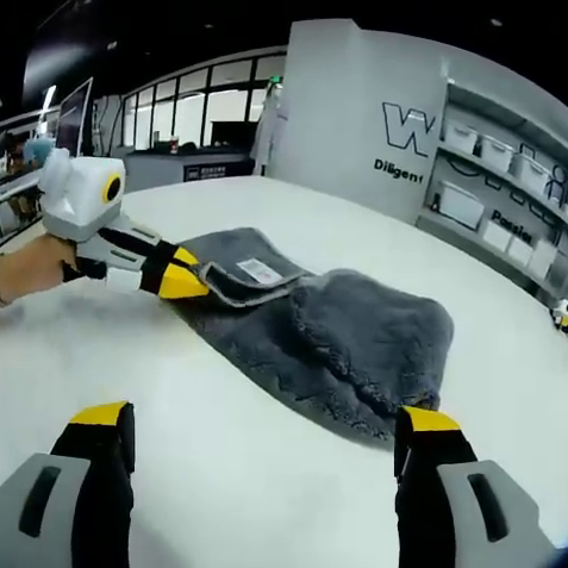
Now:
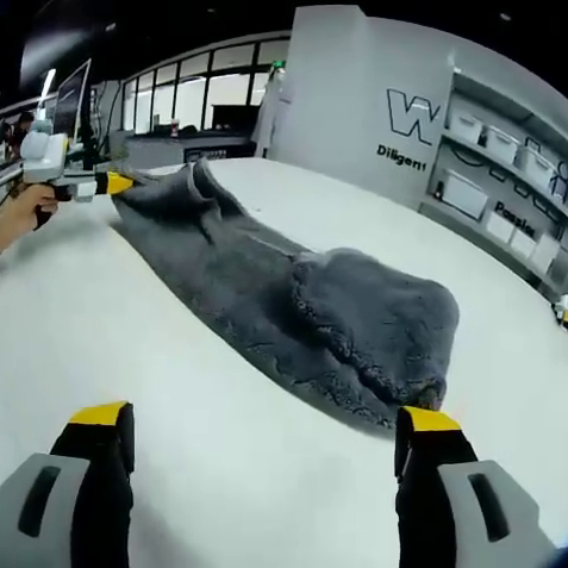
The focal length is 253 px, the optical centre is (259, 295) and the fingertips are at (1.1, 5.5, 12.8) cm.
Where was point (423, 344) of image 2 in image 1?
[416, 361]
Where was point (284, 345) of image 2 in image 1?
[285, 365]
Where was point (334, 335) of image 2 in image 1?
[332, 354]
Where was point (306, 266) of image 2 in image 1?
[305, 290]
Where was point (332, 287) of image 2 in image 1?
[330, 309]
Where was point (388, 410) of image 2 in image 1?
[384, 423]
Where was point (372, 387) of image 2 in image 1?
[368, 403]
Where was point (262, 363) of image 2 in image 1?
[265, 382]
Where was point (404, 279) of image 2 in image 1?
[399, 297]
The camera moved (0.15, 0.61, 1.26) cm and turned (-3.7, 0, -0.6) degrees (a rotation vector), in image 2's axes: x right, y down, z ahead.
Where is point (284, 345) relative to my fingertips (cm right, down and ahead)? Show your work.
In image 1: (285, 365)
Lens distortion: small
With the camera's turn undone = (285, 365) rotated by (3.7, 0, 0.6) degrees = (284, 348)
Shift in y = 348 − 345 = 3 px, too small to triangulate
Depth ≈ 19.3 cm
Right of the camera = (x − centre x) × depth / focal length = (284 − 259) × 19.3 / 253 = 1.9 cm
Down from the camera = (y − centre y) × depth / focal length = (345 − 295) × 19.3 / 253 = 3.8 cm
From the fingertips = (right, down, depth) − fingertips = (1.9, 3.8, 19.3) − (1.1, 5.5, 12.8) = (0.8, -1.7, 6.5) cm
Would closing now pinch that exact spot? no
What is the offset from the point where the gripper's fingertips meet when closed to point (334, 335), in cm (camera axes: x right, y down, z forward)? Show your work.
In image 1: (332, 354)
Lens distortion: small
With the camera's turn undone = (332, 354) rotated by (3.7, 0, 0.6) degrees = (331, 338)
Shift in x = 331 − 334 = -3 px, too small to triangulate
Depth ≈ 18.0 cm
Right of the camera ≈ 5.5 cm
Down from the camera ≈ 3.0 cm
From the fingertips = (right, down, depth) − fingertips = (5.5, 3.0, 18.0) − (1.1, 5.5, 12.8) = (4.4, -2.5, 5.2) cm
Would closing now pinch that exact spot? no
